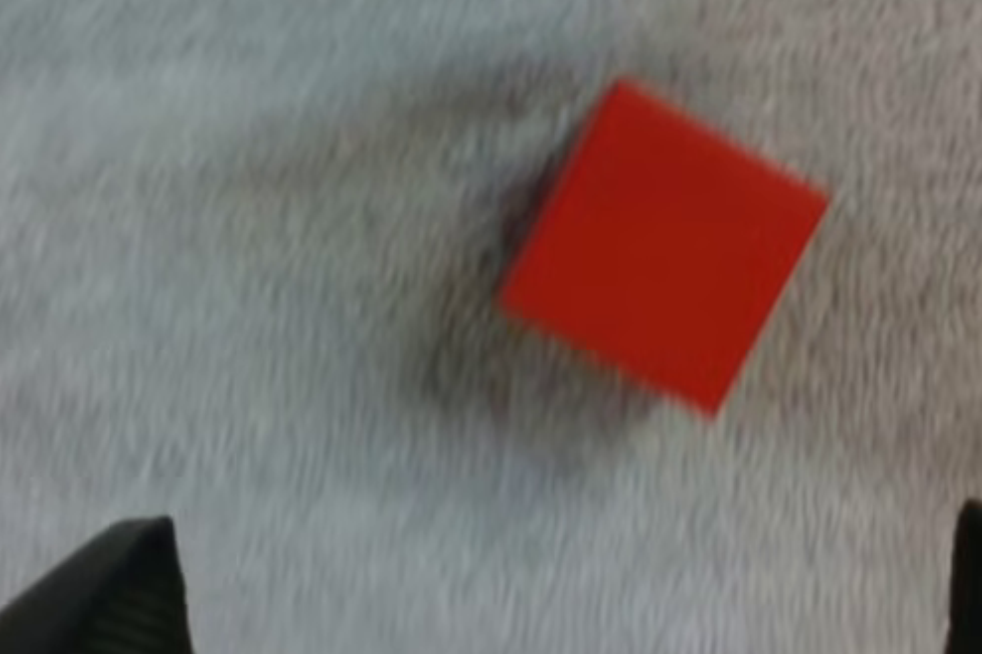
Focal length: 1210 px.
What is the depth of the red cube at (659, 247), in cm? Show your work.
Actual size: about 4.1 cm
Endpoints: (598, 360), (721, 134)
Size in the image = sqrt((721 - 598)^2 + (360 - 134)^2) = 257 px
Depth = focal length * actual size / size in the image = 1210 * 4.1 / 257 = 19.3 cm
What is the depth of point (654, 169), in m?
0.190
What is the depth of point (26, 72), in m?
0.218
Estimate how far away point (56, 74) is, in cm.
21.9
